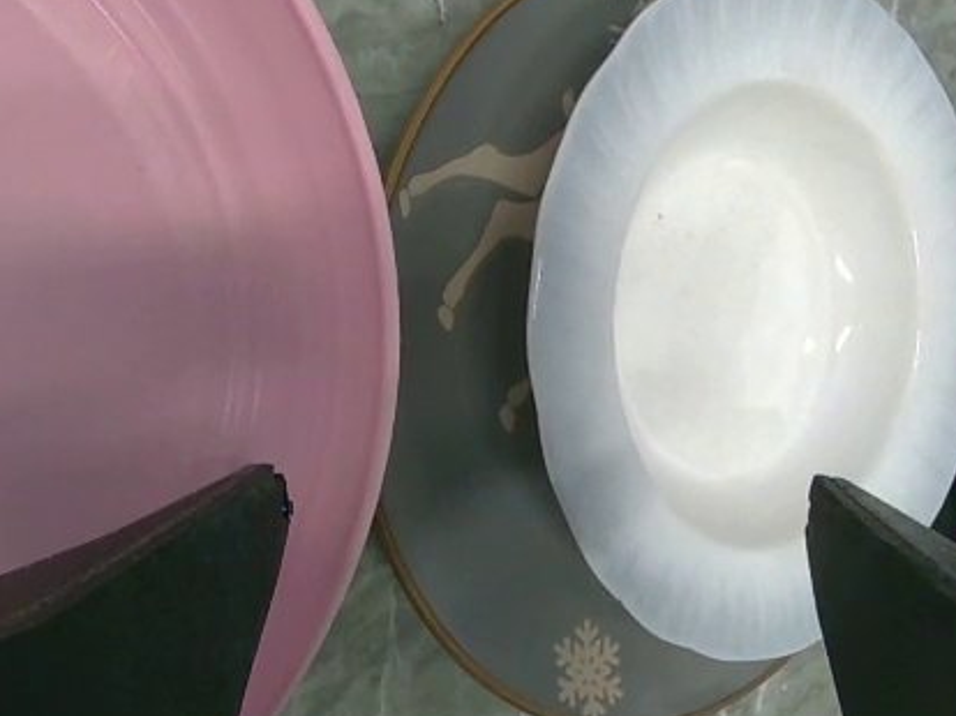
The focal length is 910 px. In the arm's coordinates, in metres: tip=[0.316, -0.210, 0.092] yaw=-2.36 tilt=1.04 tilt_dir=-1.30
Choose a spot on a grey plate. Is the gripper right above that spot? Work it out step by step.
Grey plate: pixel (495, 573)
Spot straight below the gripper: (376, 458)
Offset right in the picture: about 0.036 m
Offset up in the picture: about -0.032 m
Picture right, in the arm's axes = (cos(yaw), sin(yaw)) = (cos(-2.36), sin(-2.36)) = (-0.710, -0.704)
Picture up, in the arm's axes = (-sin(yaw), cos(yaw)) = (0.704, -0.710)
Move = offset right * picture right + offset up * picture up = 0.036 * (-0.710, -0.704) + (-0.032) * (0.704, -0.710) = (-0.048, -0.003) m
Goal = tip + move = (0.316, -0.210) + (-0.048, -0.003) = (0.268, -0.213) m
Length of the move = sqrt((-0.048)^2 + (-0.003)^2) = 0.048 m
Lined up (within 0.02 m)? 0.048 >= 0.02, so no
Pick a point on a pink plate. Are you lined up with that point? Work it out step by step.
Pink plate: pixel (118, 257)
Spot straight below the gripper: (376, 458)
Offset right in the picture: about -0.054 m
Offset up in the picture: about 0.038 m
Picture right, in the arm's axes = (cos(yaw), sin(yaw)) = (cos(-2.36), sin(-2.36)) = (-0.710, -0.704)
Picture up, in the arm's axes = (-sin(yaw), cos(yaw)) = (0.704, -0.710)
Move = offset right * picture right + offset up * picture up = -0.054 * (-0.710, -0.704) + 0.038 * (0.704, -0.710) = (0.065, 0.011) m
Goal = tip + move = (0.316, -0.210) + (0.065, 0.011) = (0.381, -0.199) m
Length of the move = sqrt(0.065^2 + 0.011^2) = 0.066 m
Lined up (within 0.02 m)? 0.066 >= 0.02, so no
